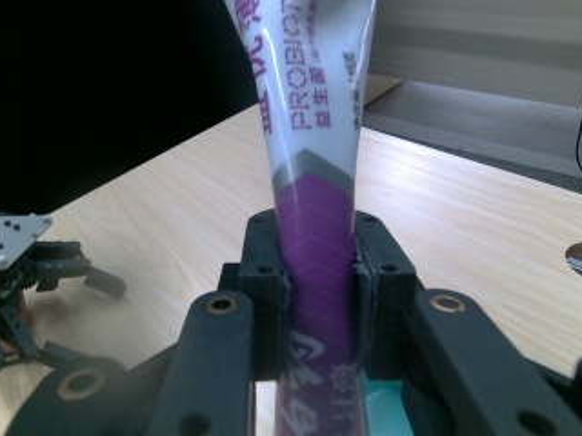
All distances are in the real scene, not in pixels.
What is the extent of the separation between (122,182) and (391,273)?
58.6 centimetres

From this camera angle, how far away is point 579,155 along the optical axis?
4.759ft

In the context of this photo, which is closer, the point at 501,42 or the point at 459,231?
the point at 459,231

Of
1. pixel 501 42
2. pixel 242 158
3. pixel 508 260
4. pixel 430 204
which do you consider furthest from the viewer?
pixel 501 42

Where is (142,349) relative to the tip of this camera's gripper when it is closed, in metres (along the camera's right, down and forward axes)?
(-0.138, 0.113, 0.238)

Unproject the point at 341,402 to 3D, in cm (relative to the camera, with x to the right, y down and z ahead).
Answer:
(1.1, 3.9, 8.5)

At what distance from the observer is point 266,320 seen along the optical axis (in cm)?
7.8

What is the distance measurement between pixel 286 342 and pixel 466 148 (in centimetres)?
183.0

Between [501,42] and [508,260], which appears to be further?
[501,42]

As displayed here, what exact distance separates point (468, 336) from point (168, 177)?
22.19 inches

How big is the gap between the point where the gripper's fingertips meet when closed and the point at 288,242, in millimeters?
29

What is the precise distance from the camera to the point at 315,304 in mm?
83

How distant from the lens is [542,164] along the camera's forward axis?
1.52 metres

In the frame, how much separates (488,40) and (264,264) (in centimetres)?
160.5

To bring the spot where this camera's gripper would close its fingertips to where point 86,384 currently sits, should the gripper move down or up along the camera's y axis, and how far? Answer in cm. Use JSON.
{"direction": "down", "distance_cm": 1.8}

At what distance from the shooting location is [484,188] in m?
0.44

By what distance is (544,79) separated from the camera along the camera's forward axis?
1341 millimetres

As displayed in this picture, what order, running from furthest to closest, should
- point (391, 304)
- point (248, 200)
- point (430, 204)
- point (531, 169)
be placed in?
point (531, 169), point (248, 200), point (430, 204), point (391, 304)

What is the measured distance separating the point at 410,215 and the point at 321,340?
1.207ft

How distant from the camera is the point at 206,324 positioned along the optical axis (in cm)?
6.5

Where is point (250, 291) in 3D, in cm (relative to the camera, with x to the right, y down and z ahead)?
(-0.8, 1.4, 7.6)

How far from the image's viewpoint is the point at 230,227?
46.4 cm

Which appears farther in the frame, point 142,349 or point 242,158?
point 242,158

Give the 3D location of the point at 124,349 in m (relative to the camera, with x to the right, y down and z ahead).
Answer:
(-0.152, 0.120, 0.354)

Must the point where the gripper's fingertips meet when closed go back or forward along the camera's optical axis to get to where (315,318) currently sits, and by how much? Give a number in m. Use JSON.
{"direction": "back", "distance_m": 0.029}

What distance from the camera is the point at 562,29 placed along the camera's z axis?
1.22m

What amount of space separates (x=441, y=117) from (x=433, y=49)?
16.96 inches
